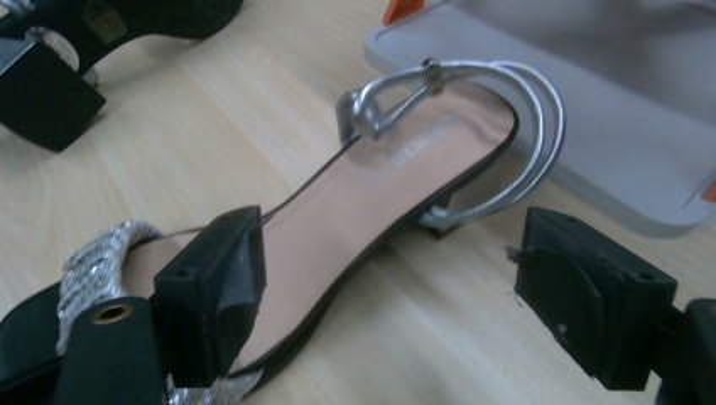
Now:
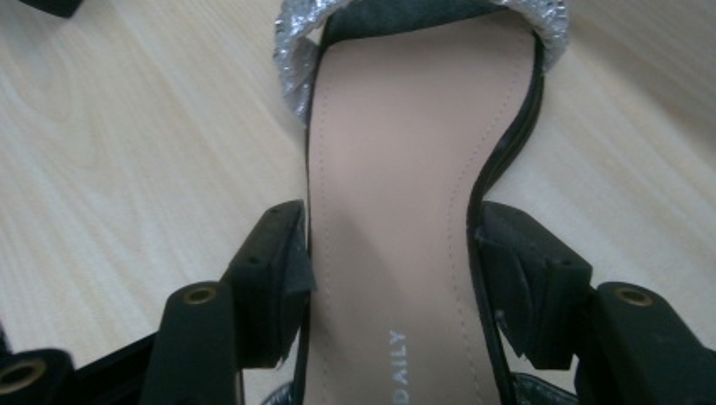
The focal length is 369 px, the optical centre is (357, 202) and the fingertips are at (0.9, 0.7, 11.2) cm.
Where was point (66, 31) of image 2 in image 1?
[53, 161]
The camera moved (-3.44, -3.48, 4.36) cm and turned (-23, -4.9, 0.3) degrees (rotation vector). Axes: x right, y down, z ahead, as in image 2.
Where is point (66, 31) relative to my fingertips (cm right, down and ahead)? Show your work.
Same point in image 1: (53, 161)
Lens distortion: small, but the shift is too small to rely on once the turn is undone
Depth ≈ 17.9 cm
Right of the camera ≈ -14.3 cm
Down from the camera ≈ -8.4 cm
Offset = (right, down, depth) - fingertips = (-14.3, -8.4, 17.9) - (0.9, 0.7, 11.2) = (-15.2, -9.1, 6.7) cm
Would the fingertips close on that exact spot? no
